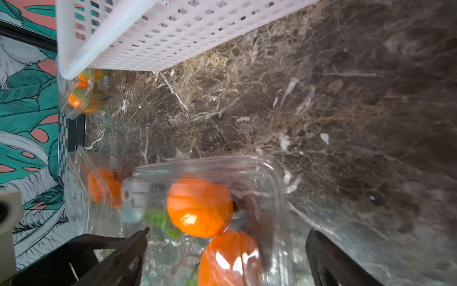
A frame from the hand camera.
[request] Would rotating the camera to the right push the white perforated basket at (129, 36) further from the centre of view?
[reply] yes
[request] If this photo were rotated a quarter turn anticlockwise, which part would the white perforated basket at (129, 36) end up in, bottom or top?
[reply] bottom
